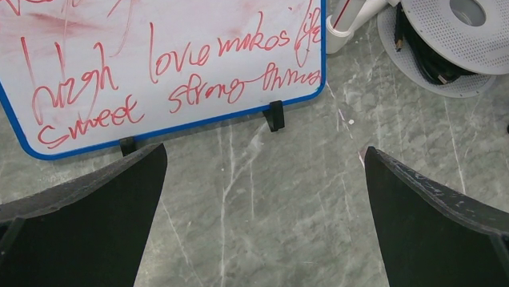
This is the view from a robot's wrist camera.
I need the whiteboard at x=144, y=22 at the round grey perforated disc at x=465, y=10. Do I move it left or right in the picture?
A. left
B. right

B.

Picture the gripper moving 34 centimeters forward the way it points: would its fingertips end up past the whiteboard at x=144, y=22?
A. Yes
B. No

A.

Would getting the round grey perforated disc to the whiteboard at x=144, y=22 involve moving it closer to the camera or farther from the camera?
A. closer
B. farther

A.

